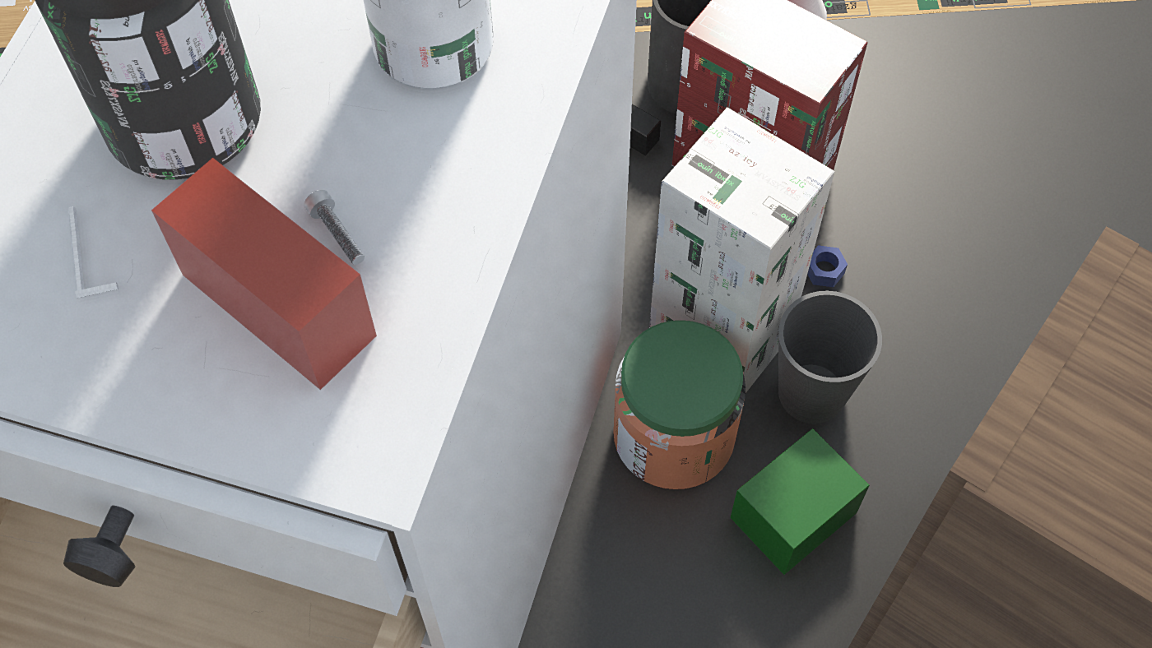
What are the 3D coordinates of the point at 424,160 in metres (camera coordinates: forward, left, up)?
(0.618, 0.064, 0.069)

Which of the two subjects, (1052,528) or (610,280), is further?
(610,280)

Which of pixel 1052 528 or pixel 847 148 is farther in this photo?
pixel 847 148

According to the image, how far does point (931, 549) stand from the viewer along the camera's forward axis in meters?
0.722

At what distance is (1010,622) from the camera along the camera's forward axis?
73.0 cm

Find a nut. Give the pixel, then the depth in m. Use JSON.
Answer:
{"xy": [830, 257], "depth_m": 1.067}

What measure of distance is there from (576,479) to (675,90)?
31.6 cm

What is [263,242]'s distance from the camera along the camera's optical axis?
543mm

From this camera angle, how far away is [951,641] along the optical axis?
793mm

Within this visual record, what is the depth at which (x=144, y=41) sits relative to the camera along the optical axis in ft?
1.745

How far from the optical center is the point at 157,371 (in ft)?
1.877

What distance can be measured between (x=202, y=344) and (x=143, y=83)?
0.339ft

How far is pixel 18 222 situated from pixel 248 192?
11.9 centimetres

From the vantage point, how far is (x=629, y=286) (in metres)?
1.064

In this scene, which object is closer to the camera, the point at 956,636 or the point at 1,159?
the point at 1,159

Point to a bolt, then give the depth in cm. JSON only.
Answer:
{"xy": [324, 210], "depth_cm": 59.7}

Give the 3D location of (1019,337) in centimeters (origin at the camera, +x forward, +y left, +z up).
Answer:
(104.3, -31.6, -1.0)

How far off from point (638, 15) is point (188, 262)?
146.0cm

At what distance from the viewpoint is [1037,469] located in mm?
657
